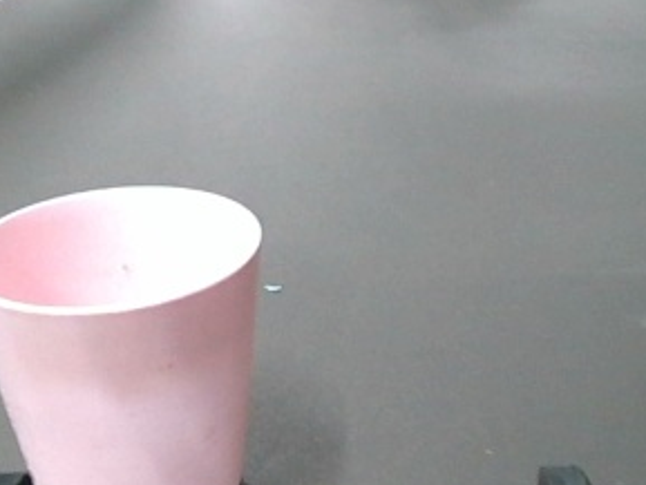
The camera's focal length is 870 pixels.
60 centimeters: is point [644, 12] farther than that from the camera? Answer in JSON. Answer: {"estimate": true}
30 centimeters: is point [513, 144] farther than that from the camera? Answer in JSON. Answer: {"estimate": true}
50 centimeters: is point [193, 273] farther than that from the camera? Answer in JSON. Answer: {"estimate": false}
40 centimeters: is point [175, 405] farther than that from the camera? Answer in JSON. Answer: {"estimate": false}
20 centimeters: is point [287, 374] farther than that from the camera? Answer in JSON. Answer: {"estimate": true}
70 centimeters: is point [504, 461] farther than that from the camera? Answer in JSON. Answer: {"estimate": false}
